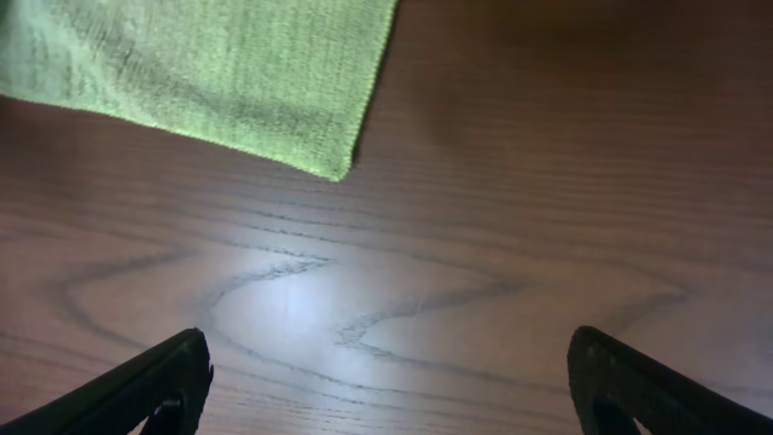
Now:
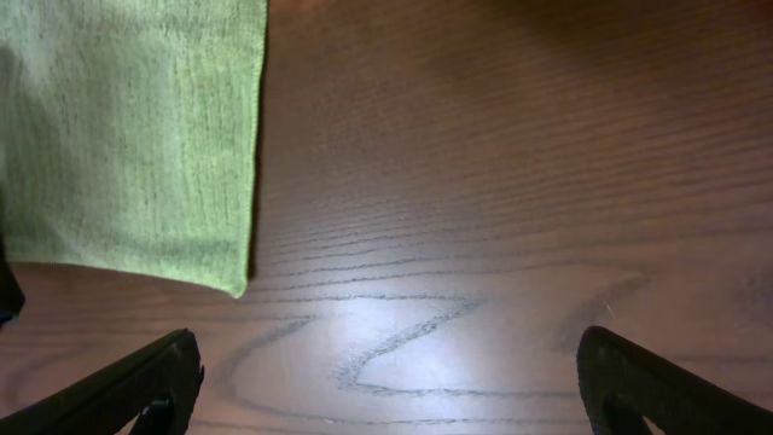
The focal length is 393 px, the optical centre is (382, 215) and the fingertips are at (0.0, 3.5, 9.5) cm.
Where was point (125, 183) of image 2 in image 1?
[203, 18]
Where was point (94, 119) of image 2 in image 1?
out of view
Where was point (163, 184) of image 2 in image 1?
[259, 26]
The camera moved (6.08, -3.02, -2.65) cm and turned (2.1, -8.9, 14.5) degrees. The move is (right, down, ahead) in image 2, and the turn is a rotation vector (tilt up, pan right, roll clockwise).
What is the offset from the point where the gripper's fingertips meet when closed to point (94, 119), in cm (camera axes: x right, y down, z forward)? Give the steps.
Same point in image 1: out of view, so can't triangulate
Estimated depth ≈ 25.4 cm
Right of the camera ≈ -18.9 cm
Down from the camera ≈ -6.3 cm
From the fingertips = (right, down, depth) - fingertips = (-18.9, -6.3, 25.4) - (0.0, 3.5, 9.5) = (-18.9, -9.8, 15.9) cm
Would the fingertips close on that exact spot? no
